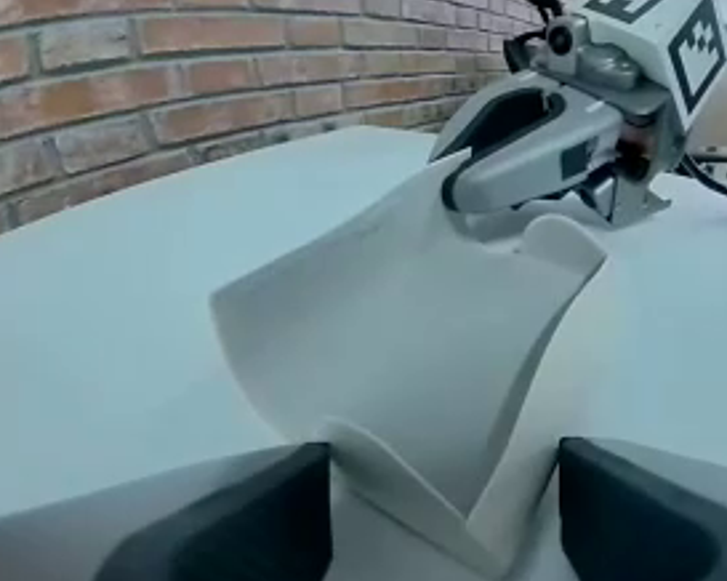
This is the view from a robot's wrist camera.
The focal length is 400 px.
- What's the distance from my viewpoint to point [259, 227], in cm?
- 29.9 cm.
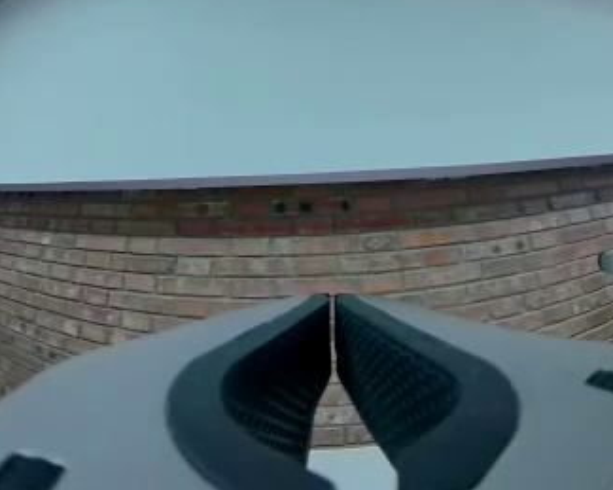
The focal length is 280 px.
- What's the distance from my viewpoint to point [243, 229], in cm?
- 86.3 cm.
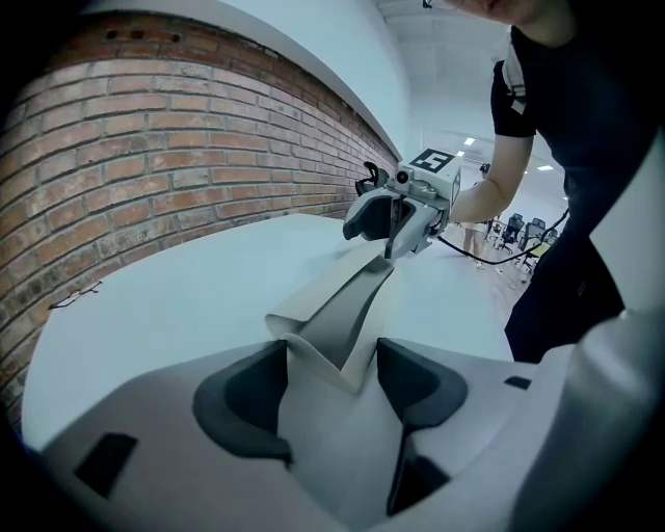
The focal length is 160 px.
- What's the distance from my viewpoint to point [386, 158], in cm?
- 173.5 cm.
